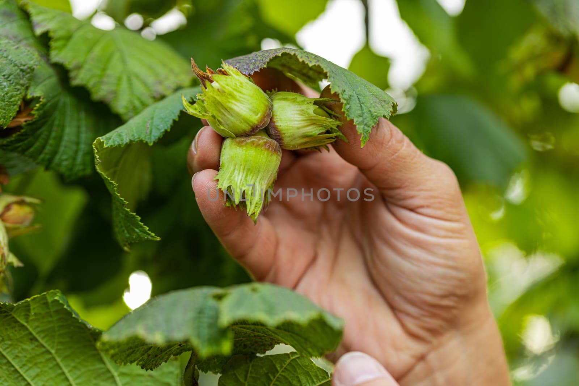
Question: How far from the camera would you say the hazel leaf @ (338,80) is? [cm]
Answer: 27.3 centimeters

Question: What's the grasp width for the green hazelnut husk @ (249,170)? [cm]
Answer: 2.1 centimeters

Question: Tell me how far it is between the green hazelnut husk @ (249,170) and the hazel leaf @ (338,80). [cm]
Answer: 4.7 centimeters

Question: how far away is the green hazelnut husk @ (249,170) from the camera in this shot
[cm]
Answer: 27.4 centimeters

